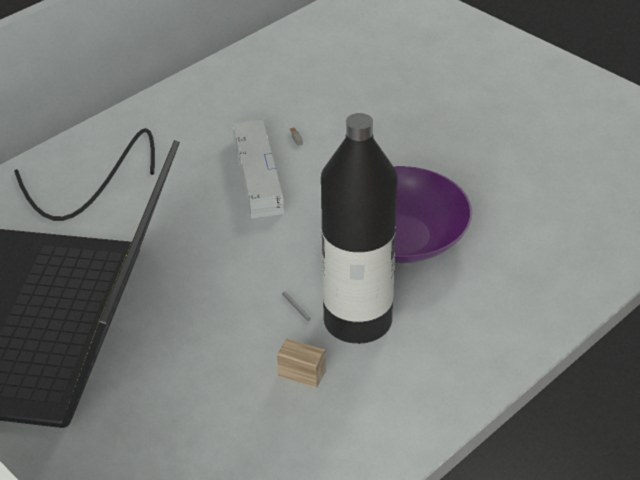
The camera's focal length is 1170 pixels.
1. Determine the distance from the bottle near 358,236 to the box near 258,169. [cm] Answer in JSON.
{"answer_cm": 36}
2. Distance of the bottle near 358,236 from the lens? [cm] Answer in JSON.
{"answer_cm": 133}
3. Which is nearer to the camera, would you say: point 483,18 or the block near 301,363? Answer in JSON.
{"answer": "block near 301,363"}
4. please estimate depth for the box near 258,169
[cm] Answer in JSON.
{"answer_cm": 166}
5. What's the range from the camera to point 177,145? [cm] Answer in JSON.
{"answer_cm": 145}
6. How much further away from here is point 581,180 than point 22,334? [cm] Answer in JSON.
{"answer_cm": 23}
